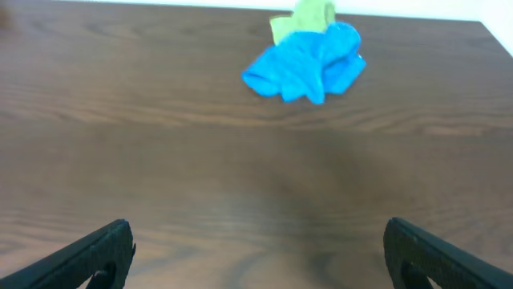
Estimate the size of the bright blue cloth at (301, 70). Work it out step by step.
True size ≈ 18.8 cm
Endpoints: (258, 93), (360, 40)
Apparent size = √((360 − 258)² + (93 − 40)²) = 115 px
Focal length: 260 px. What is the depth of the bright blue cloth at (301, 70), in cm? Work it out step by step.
Depth = focal length × true size ÷ apparent size = 260 × 18.8 ÷ 115 = 42.5 cm
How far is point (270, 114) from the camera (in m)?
0.417
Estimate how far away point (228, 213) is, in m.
0.321
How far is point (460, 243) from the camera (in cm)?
31.4
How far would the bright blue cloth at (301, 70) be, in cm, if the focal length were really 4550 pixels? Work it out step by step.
Depth = focal length × true size ÷ apparent size = 4550 × 18.8 ÷ 115 = 743.8 cm
